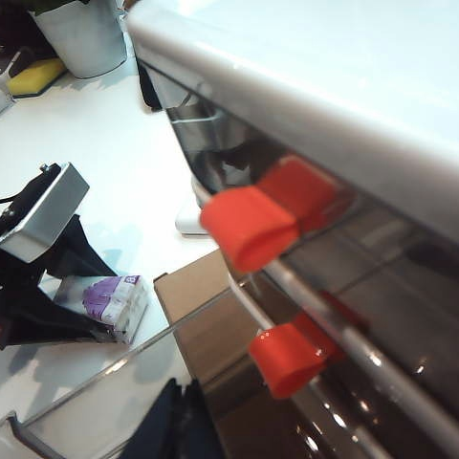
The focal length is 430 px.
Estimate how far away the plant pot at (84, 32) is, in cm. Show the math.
Real size ≈ 12.6 cm
Opposite edges: (55, 49), (119, 26)
Size in pixels = sqrt((119 - 55)^2 + (49 - 26)^2) = 68 px
Distance from the camera = focal length * real size / size in pixels = 430 * 12.6 / 68 = 79.7 cm
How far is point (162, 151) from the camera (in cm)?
56.7
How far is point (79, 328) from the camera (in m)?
0.329
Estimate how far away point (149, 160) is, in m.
0.558
